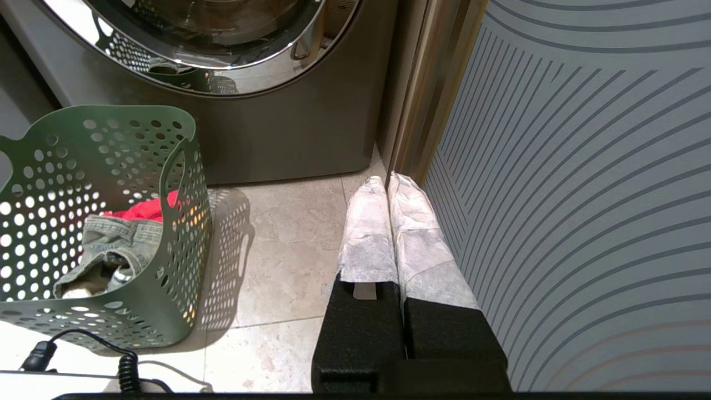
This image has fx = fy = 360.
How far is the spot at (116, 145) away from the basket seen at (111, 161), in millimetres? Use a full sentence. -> The spot at (116, 145) and the basket seen at (111, 161) sit about 44 millimeters from each other.
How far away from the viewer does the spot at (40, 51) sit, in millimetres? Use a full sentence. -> From the lens, the spot at (40, 51) is about 631 millimeters away.
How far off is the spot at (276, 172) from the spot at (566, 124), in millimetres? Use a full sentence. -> Measured point to point, the spot at (566, 124) and the spot at (276, 172) are 766 millimeters apart.
